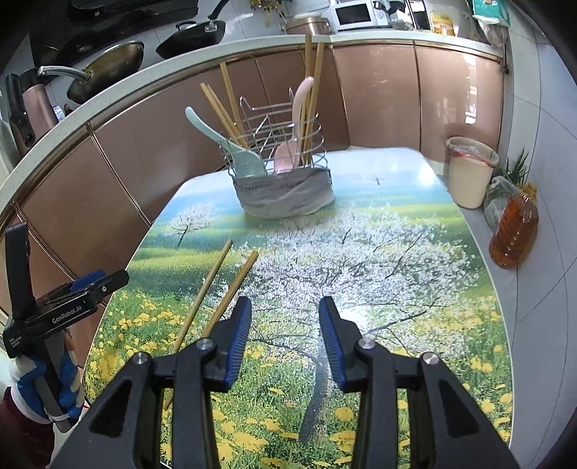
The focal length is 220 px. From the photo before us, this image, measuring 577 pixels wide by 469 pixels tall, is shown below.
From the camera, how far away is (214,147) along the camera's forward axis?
1.929 feet

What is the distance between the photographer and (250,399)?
0.560ft

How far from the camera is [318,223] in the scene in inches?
12.08

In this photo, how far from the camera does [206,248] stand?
33.3 centimetres

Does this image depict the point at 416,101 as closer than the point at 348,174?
No

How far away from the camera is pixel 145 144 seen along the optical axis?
42.7 centimetres

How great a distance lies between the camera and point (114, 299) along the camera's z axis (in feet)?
1.01

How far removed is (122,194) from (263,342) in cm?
48.5

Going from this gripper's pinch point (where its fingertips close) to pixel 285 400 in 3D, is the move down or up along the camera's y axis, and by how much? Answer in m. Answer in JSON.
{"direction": "down", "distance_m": 0.106}

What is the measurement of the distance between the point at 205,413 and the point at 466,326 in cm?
23.3

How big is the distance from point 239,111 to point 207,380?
72.2 centimetres

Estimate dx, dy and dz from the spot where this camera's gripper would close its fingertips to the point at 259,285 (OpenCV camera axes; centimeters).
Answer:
(-3.3, 1.5, 13.1)

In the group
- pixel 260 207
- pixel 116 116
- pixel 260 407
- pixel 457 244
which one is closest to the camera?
pixel 260 407

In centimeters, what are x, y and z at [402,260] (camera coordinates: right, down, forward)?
(13.5, 2.0, 23.1)

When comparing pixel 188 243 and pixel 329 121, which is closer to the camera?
pixel 188 243

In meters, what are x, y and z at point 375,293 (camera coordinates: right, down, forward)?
(0.094, 0.053, 0.215)

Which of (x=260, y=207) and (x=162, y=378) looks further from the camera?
(x=260, y=207)

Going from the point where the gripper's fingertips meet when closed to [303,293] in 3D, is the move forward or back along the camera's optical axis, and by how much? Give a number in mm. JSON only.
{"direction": "forward", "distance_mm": 109}

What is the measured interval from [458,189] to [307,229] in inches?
36.40

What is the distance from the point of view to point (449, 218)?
24.9 cm

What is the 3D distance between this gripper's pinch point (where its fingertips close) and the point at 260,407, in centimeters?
12.3

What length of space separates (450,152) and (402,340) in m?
0.95

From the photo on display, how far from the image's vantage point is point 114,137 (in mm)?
355

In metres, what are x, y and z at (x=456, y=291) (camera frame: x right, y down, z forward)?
(0.184, 0.052, 0.183)

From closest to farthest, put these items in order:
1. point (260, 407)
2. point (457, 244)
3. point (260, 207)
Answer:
point (260, 407), point (457, 244), point (260, 207)

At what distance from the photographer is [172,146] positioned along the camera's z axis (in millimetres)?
487

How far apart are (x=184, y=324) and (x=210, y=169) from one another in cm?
49.0
